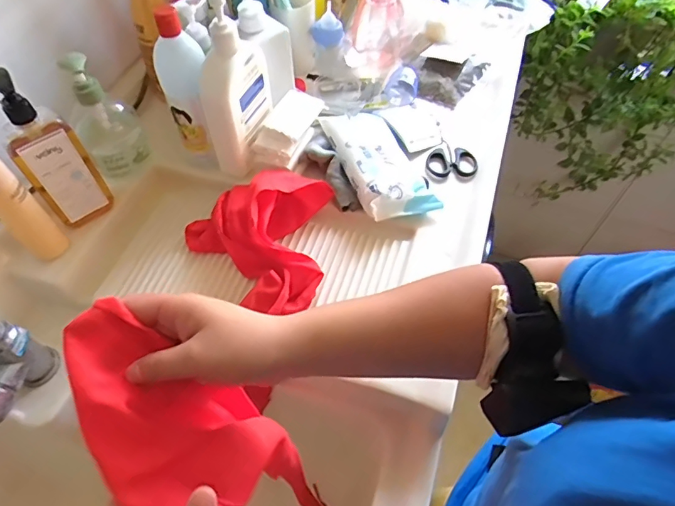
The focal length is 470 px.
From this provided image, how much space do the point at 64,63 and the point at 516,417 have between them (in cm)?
58.8

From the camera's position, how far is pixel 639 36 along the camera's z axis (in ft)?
3.162

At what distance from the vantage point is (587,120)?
1110 mm

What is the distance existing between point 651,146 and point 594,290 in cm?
102.6

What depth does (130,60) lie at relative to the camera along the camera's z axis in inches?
29.42

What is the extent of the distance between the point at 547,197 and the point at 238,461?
1325mm

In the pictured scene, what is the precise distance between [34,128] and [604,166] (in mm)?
1220

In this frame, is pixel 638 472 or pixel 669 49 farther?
pixel 669 49

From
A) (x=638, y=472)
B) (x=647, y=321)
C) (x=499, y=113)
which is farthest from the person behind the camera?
(x=499, y=113)

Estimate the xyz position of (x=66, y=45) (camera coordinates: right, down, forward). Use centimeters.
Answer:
(-36.2, -27.7, 61.6)

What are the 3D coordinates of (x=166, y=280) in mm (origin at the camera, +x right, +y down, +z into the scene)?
(-215, 35, 583)

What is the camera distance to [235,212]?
580mm

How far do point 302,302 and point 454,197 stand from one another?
0.823 feet

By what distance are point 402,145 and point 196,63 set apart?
0.299m

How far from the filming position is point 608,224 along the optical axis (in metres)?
1.441

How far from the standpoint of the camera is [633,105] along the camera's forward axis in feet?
3.141

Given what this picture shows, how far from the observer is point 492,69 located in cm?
79.6

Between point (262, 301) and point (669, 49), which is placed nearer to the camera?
point (262, 301)

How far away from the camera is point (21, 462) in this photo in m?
0.617

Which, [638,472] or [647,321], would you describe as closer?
[638,472]

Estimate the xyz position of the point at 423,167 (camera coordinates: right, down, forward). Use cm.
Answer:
(11.9, -11.9, 65.5)

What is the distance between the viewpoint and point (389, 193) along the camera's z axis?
23.26 inches

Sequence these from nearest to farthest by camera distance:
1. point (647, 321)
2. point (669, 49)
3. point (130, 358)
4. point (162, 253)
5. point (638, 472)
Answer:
point (638, 472), point (647, 321), point (130, 358), point (162, 253), point (669, 49)
